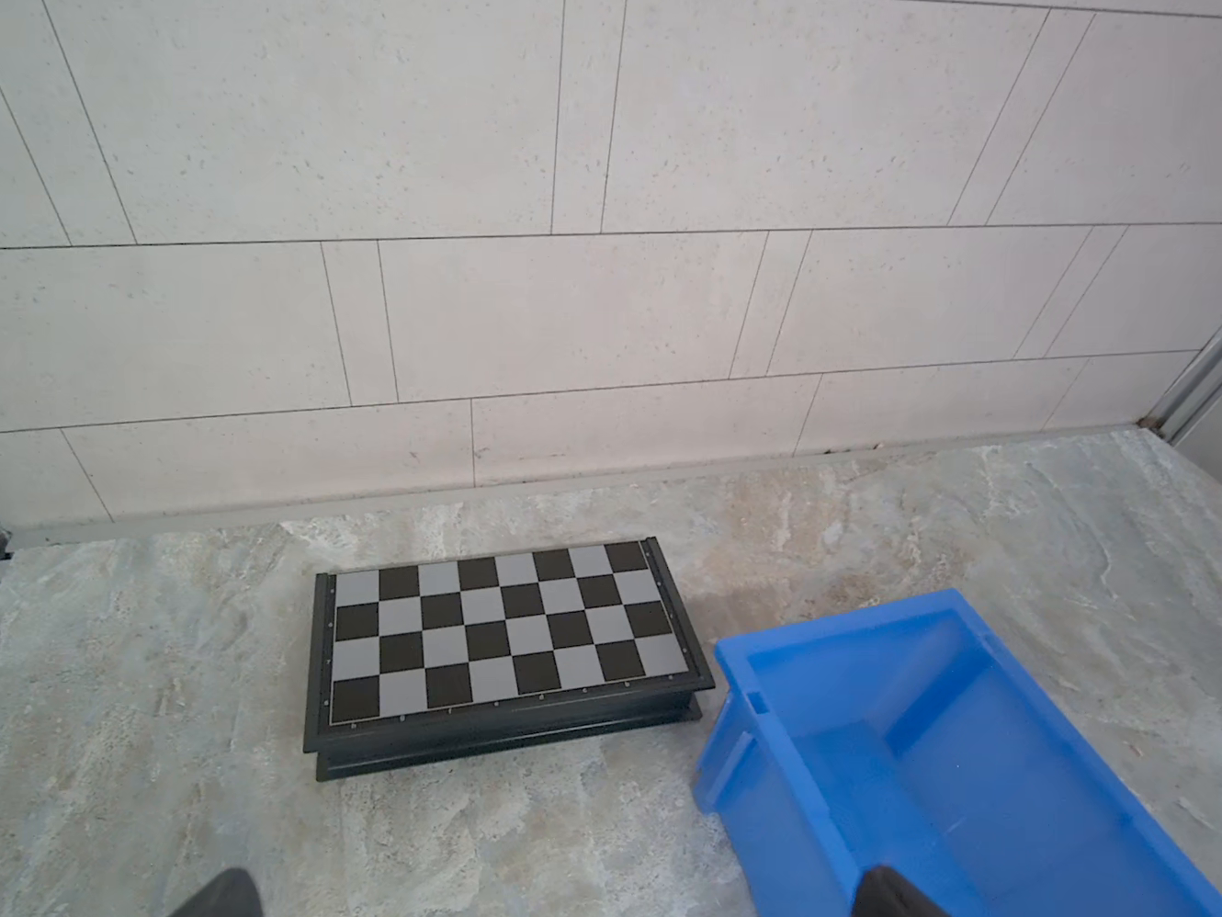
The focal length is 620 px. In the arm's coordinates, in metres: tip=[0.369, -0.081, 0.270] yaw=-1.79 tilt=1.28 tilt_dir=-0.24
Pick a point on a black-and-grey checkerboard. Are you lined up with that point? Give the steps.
Black-and-grey checkerboard: at (452, 635)
Where the gripper would land, going straight down: below the image
Error right in the image ≈ -0.057 m
Error up in the image ≈ 0.206 m
Image right, in the arm's axes = (cos(yaw), sin(yaw)) = (cos(-1.79), sin(-1.79)) = (-0.217, -0.976)
Image up, in the arm's axes = (-sin(yaw), cos(yaw)) = (0.976, -0.217)
Move = error right * image right + error up * image up = -0.057 * (-0.217, -0.976) + 0.206 * (0.976, -0.217) = (0.213, 0.011) m
Goal = tip + move = (0.369, -0.081) + (0.213, 0.011) = (0.582, -0.070) m
Length of the move = sqrt(0.213^2 + 0.011^2) = 0.213 m
Lined up (within 0.02 m)? 0.213 >= 0.02, so no
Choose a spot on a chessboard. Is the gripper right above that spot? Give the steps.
Chessboard: at (532, 642)
Where the gripper would land, going straight down: below the image
Error right in the image ≈ -0.006 m
Error up in the image ≈ 0.203 m
Image right, in the arm's axes = (cos(yaw), sin(yaw)) = (cos(-1.79), sin(-1.79)) = (-0.217, -0.976)
Image up, in the arm's axes = (-sin(yaw), cos(yaw)) = (0.976, -0.217)
Move = error right * image right + error up * image up = -0.006 * (-0.217, -0.976) + 0.203 * (0.976, -0.217) = (0.199, -0.038) m
Goal = tip + move = (0.369, -0.081) + (0.199, -0.038) = (0.568, -0.119) m
Length of the move = sqrt(0.199^2 + (-0.038)^2) = 0.203 m
Lined up (within 0.02 m)? 0.203 >= 0.02, so no
